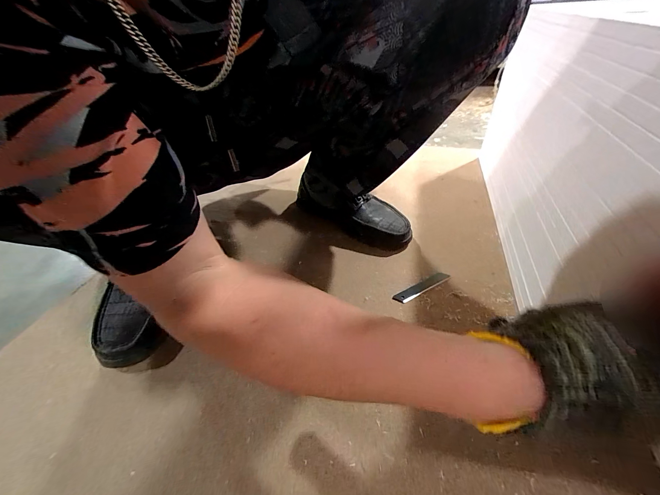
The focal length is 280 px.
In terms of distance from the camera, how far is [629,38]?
0.821ft

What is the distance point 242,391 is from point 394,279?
26.4 cm

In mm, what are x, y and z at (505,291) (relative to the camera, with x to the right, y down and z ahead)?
(261, 65, 415)

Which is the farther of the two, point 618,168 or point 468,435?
point 468,435

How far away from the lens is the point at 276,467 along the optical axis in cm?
26.6

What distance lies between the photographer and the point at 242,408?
1.013 feet

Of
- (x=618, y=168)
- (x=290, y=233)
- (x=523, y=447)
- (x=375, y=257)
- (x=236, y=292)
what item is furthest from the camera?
(x=290, y=233)

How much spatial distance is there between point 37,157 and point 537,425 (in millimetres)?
279

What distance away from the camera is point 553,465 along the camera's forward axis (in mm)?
260

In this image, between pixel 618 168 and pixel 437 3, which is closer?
pixel 437 3

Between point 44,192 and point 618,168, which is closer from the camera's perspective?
point 44,192

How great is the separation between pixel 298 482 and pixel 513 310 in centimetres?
33.8

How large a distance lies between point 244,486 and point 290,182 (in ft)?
1.924

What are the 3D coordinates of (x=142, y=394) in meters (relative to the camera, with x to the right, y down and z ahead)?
(-0.216, 0.169, 0.322)

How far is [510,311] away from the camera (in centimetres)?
38.7

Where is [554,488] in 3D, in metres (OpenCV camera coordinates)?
(0.200, 0.215, 0.249)

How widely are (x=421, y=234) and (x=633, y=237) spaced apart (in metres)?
0.309

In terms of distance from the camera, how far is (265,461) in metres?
0.270

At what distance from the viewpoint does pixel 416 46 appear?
0.691 ft

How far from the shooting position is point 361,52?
0.231 metres

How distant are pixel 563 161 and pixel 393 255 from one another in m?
0.254

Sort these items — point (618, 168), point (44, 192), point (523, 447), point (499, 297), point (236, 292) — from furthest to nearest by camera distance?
point (499, 297)
point (523, 447)
point (618, 168)
point (236, 292)
point (44, 192)

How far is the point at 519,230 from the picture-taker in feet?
1.400
